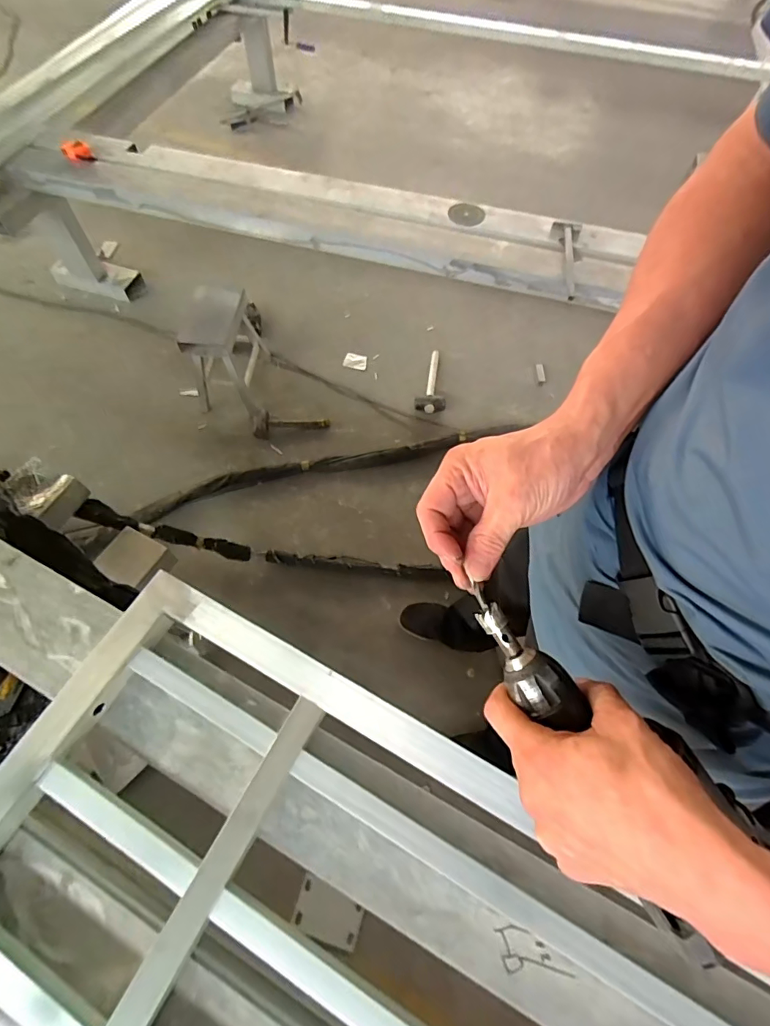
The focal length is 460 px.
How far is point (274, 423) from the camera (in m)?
1.578
